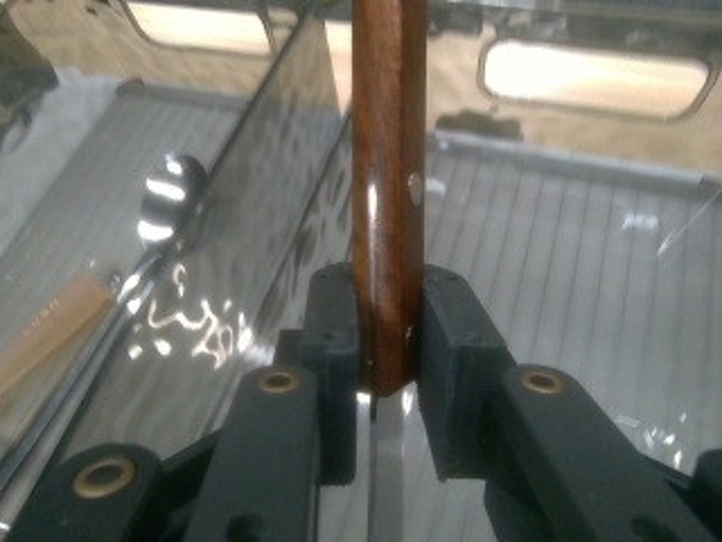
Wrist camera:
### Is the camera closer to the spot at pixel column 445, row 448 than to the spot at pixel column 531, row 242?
yes

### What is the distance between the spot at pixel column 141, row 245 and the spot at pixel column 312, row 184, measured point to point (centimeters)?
9.2 centimetres

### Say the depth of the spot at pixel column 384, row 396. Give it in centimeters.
The camera is 9.1 centimetres from the spot at pixel column 384, row 396.

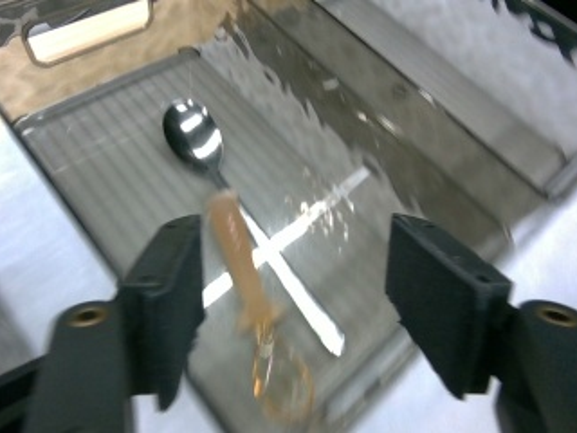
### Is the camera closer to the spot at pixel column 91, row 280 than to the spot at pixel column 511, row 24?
yes

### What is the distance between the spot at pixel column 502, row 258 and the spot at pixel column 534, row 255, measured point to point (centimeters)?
2.6 centimetres

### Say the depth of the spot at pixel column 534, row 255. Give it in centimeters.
The camera is 28.2 centimetres from the spot at pixel column 534, row 255.

